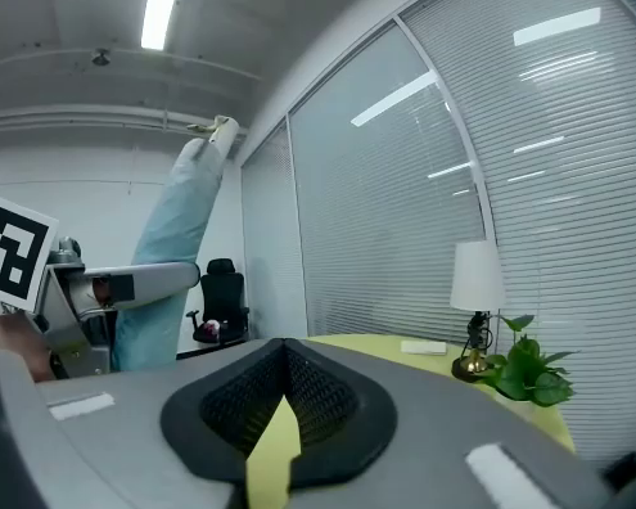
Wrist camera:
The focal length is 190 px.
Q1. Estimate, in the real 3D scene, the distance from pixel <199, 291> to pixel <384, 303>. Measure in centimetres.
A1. Roughly 200.6 centimetres

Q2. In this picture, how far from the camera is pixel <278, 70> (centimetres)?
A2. Roughly 146.6 centimetres

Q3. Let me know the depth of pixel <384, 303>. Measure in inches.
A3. Roughly 37.0 inches

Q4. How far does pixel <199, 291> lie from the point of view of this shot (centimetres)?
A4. Roughly 199.6 centimetres

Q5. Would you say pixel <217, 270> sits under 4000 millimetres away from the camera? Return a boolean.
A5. True

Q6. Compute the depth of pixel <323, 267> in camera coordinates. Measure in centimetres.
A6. Roughly 123.6 centimetres

